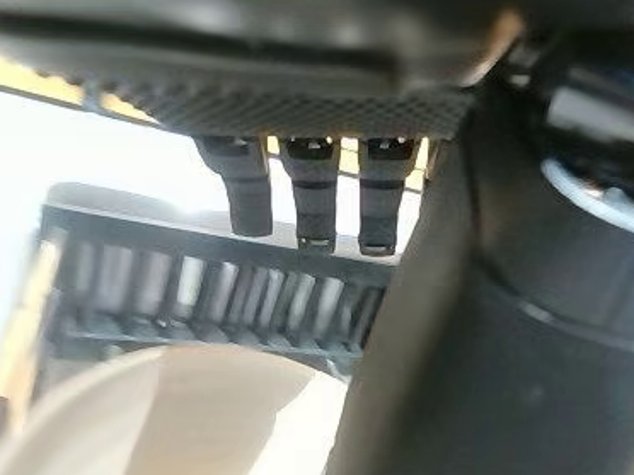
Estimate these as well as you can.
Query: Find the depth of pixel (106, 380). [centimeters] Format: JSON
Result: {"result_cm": 15.0}
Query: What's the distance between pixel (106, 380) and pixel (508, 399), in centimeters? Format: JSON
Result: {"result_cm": 12.4}
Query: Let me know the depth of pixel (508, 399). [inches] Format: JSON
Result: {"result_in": 2.3}
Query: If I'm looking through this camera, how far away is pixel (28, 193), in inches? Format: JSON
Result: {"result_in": 10.7}
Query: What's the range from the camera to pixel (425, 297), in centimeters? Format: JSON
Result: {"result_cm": 6.2}
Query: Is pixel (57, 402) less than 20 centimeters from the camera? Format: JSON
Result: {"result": true}
